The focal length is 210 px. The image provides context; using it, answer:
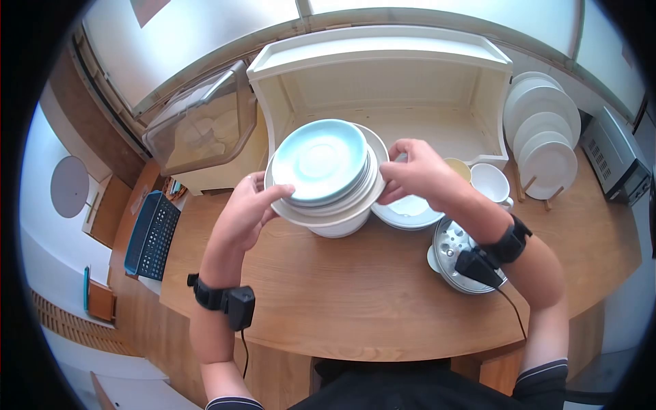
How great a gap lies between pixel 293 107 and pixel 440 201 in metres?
0.54

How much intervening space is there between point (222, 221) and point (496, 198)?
1.684ft

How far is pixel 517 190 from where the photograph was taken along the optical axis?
1.333 feet

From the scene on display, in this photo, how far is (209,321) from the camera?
0.20m

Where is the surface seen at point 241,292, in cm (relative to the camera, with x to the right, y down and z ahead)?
(-12.4, 9.8, 21.8)

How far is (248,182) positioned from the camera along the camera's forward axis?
26.2 cm

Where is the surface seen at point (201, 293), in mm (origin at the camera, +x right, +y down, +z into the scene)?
(-178, 104, 203)

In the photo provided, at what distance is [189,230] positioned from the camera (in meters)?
0.48

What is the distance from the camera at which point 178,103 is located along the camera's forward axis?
322mm

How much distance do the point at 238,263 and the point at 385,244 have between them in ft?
0.90

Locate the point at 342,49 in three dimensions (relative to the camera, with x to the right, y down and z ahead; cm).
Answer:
(-0.5, -30.6, 31.5)

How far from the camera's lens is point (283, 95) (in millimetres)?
507

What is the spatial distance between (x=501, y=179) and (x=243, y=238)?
0.50 metres

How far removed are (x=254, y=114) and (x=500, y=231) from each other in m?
0.51

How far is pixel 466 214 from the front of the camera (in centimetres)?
19.8

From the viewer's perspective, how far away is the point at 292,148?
29.9 centimetres

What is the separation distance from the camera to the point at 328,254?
0.42 m

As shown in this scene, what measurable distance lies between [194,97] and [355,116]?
0.45 meters
